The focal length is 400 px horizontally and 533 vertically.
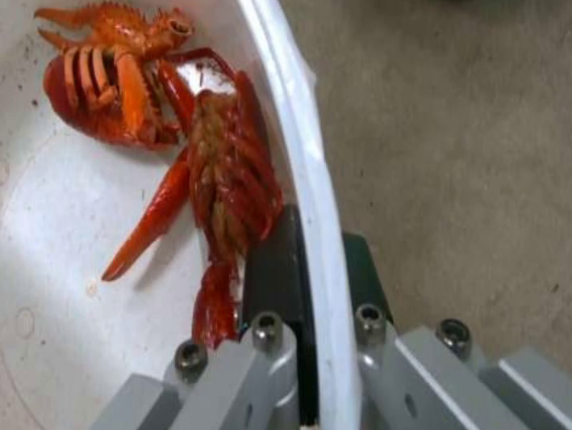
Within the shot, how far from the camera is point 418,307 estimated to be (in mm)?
716

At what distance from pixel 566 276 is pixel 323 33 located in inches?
20.19

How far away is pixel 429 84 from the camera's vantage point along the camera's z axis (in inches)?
27.61

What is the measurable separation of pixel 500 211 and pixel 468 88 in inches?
6.46

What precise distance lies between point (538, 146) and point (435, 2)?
24.9 cm

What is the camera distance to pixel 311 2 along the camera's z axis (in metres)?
0.764

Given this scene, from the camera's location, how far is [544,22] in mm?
646

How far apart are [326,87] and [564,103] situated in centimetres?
38.7

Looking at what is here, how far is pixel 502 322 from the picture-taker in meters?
0.672

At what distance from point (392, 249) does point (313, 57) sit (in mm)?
310

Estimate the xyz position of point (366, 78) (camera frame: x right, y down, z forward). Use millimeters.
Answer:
(150, -190, 735)

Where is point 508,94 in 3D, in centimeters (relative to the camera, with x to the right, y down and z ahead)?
(36.9, -15.0, 66.3)

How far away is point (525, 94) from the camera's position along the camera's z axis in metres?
0.655

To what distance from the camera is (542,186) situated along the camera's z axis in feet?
2.130

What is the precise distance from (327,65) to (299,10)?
0.103m

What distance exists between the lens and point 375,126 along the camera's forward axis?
73.2cm

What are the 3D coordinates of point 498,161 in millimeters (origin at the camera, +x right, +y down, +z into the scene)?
(353, -67, 669)

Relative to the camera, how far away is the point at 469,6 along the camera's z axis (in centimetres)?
67.9
